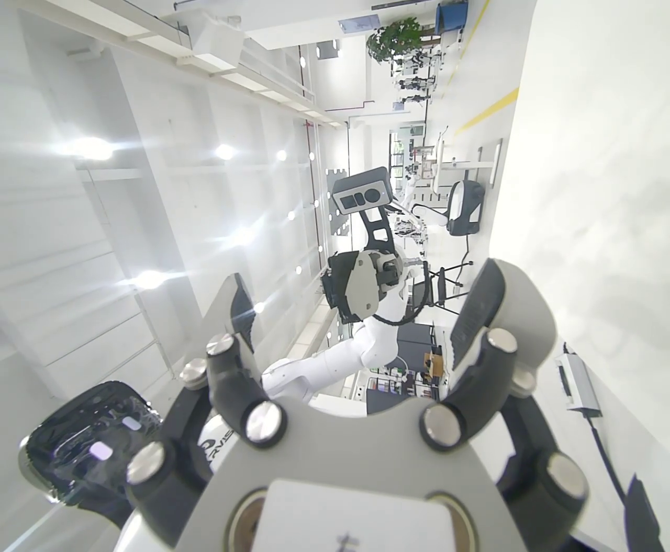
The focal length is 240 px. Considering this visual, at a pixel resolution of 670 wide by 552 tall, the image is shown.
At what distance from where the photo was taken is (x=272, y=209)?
5988 mm

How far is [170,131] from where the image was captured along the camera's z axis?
3630mm

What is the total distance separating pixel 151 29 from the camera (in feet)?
8.450

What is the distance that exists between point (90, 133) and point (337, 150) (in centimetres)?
561.0

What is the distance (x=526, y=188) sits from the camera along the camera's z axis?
44.1 centimetres

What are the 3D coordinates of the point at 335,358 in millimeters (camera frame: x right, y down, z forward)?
(-53, 273, 635)

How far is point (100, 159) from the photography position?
109.07 inches

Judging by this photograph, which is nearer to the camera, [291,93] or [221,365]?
[221,365]

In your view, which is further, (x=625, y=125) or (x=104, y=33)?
(x=104, y=33)

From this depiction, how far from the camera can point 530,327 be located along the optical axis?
0.276 feet

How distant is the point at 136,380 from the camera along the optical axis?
11.311ft

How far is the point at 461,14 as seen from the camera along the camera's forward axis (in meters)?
3.870

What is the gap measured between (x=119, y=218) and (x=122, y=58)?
1.979 metres

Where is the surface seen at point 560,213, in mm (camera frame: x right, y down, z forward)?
(305, -67, 347)

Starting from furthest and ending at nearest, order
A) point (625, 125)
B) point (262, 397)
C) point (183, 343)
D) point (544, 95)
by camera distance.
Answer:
1. point (183, 343)
2. point (544, 95)
3. point (625, 125)
4. point (262, 397)

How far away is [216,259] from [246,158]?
235.6cm

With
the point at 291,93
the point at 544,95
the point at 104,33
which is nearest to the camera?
the point at 544,95

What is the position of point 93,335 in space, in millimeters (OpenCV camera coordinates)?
(-3203, 950, 2863)

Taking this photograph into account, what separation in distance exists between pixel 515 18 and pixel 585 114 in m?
2.972

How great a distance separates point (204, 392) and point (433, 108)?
298.17 inches

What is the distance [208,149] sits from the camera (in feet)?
13.966

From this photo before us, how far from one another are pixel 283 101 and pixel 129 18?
3830 mm

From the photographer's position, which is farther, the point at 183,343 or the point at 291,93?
the point at 291,93
